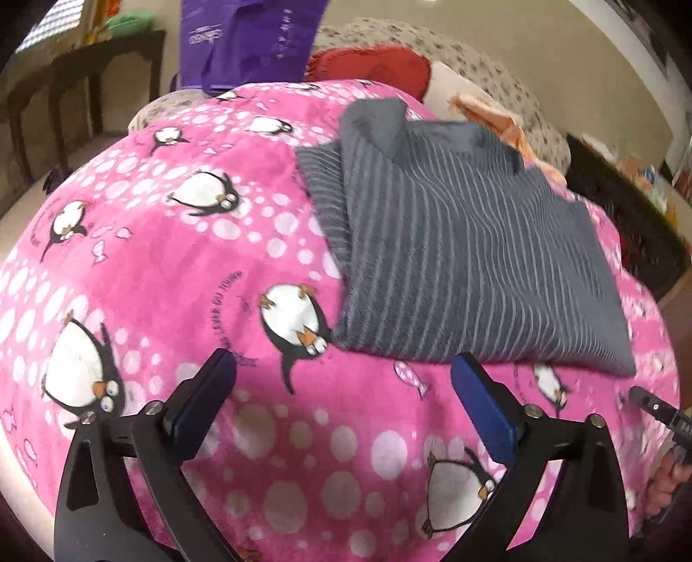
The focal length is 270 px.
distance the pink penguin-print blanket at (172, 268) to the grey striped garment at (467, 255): 0.174 meters
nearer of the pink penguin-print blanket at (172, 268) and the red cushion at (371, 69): the pink penguin-print blanket
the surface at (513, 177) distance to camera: 0.298 meters
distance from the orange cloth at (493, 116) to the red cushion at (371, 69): 0.407 meters
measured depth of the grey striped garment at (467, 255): 0.156 meters
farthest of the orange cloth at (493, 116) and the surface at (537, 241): the orange cloth at (493, 116)
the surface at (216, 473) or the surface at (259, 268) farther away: the surface at (259, 268)
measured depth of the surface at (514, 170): 0.309 meters
